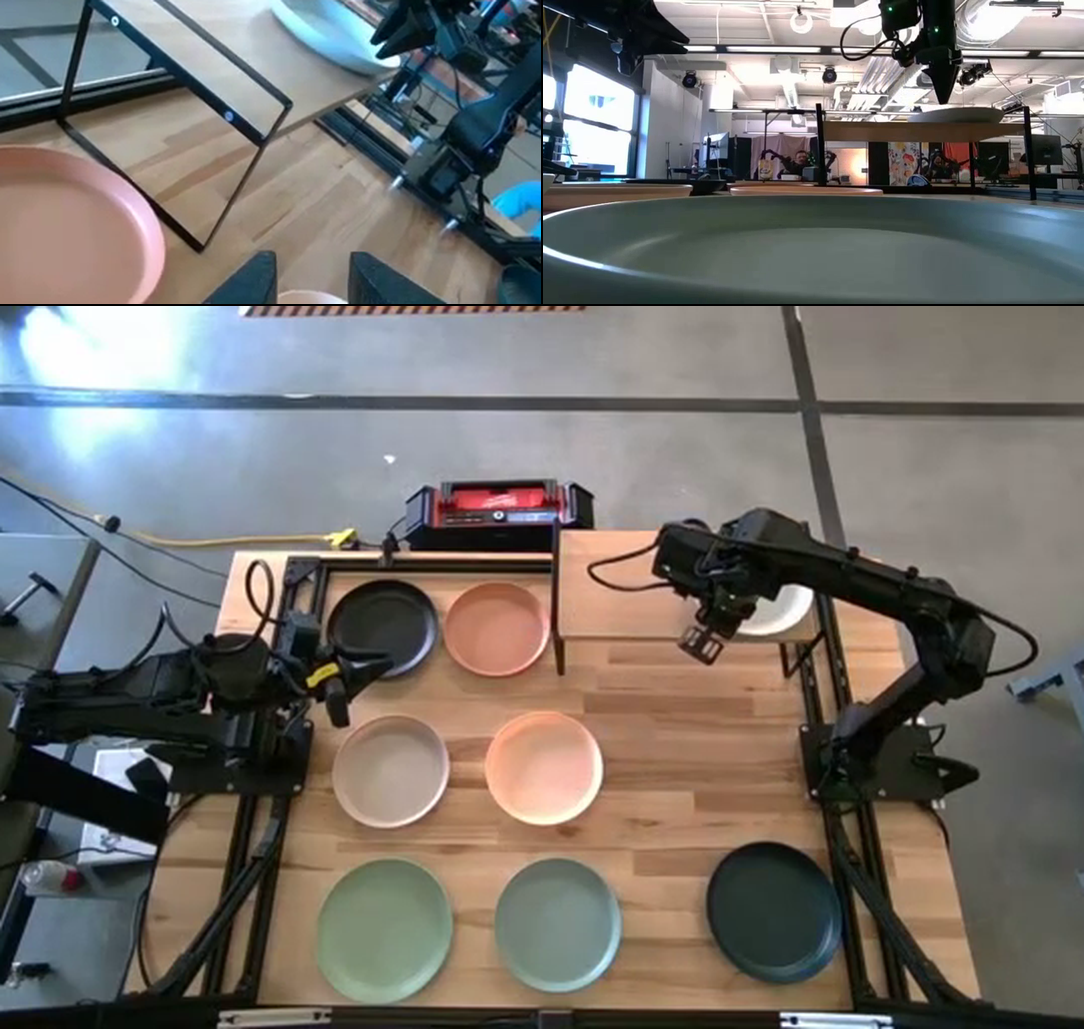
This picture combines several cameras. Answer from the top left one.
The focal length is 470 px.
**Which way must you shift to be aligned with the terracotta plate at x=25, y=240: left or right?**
left

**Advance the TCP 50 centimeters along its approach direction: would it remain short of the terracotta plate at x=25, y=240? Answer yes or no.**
no

